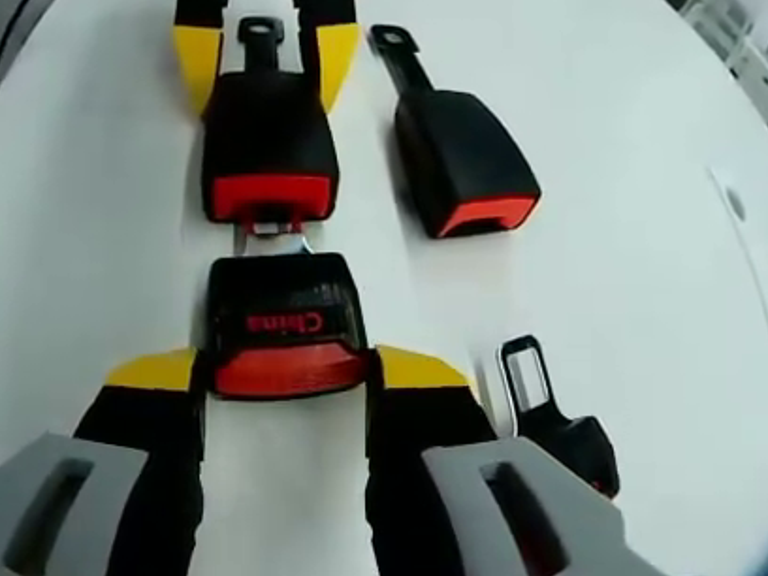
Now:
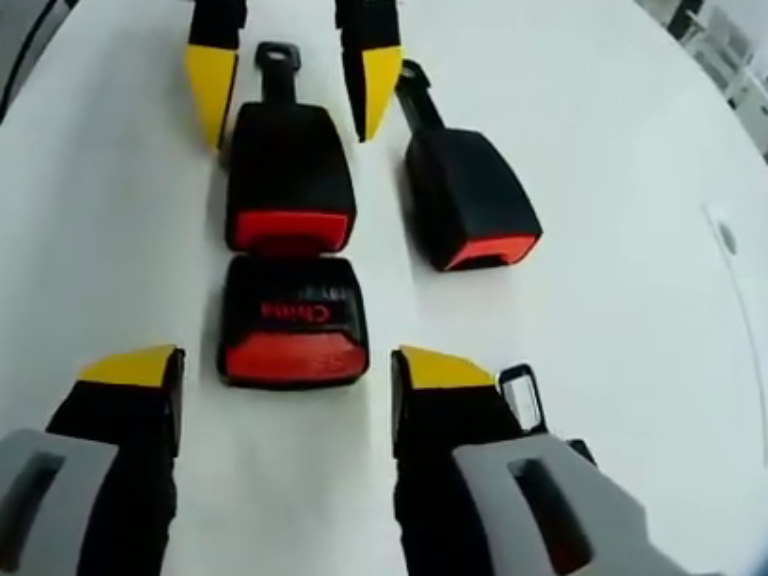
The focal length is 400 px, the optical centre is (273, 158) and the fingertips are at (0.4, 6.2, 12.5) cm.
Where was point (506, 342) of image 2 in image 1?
[506, 310]
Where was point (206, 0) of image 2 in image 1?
out of view
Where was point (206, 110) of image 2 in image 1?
[194, 86]
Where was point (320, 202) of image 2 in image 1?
[301, 166]
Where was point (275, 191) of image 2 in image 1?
[260, 156]
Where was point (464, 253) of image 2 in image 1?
[458, 217]
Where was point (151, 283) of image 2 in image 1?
[134, 260]
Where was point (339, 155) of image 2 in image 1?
[321, 119]
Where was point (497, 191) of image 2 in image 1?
[492, 152]
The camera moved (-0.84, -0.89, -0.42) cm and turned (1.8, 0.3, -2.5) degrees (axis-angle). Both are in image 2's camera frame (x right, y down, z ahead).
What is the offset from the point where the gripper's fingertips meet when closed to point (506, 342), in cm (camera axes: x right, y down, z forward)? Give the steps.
Match in image 1: (506, 310)
Lens distortion: too large to triangulate
Depth by eye ≈ 14.9 cm
Right of the camera ≈ 10.8 cm
Down from the camera ≈ 8.5 cm
From the fingertips = (right, down, depth) − fingertips = (10.8, 8.5, 14.9) − (0.4, 6.2, 12.5) = (10.4, 2.3, 2.4) cm
Between the fingers? no
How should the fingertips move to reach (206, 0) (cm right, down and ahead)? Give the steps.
Match in image 1: out of view, so can't triangulate
Depth by eye ≈ 15.6 cm
Right of the camera ≈ -2.8 cm
Down from the camera ≈ -6.6 cm
From the fingertips = (right, down, depth) − fingertips = (-2.8, -6.6, 15.6) − (0.4, 6.2, 12.5) = (-3.2, -12.8, 3.1) cm
Between the fingers? no
